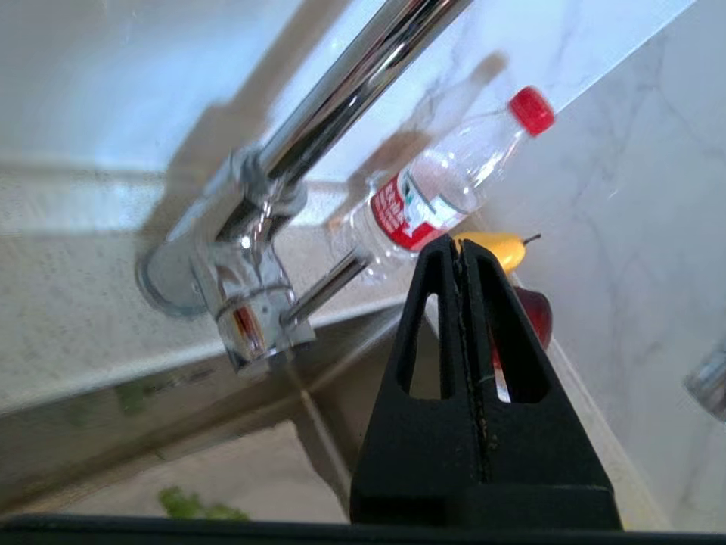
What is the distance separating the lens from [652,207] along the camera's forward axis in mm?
444

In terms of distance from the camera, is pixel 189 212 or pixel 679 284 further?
pixel 679 284

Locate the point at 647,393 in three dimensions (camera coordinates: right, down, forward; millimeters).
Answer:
(289, 124, 465)

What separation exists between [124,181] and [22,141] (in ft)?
0.17

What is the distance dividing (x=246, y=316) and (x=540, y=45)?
303mm

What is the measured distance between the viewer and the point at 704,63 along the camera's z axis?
1.322ft

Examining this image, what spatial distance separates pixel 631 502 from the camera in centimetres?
47.7

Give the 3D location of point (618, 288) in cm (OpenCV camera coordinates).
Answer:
(26.1, 1.6, 47.2)

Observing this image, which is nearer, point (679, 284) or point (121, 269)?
point (121, 269)

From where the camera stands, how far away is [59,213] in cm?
27.7

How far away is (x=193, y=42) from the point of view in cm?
23.8

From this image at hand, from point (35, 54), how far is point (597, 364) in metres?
0.51

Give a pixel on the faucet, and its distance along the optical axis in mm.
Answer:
(258, 228), 255 mm

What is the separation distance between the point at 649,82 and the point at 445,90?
0.22m

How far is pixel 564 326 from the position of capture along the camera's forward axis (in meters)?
0.52

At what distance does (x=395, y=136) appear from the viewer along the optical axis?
1.279 feet

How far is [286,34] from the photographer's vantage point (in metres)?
0.26
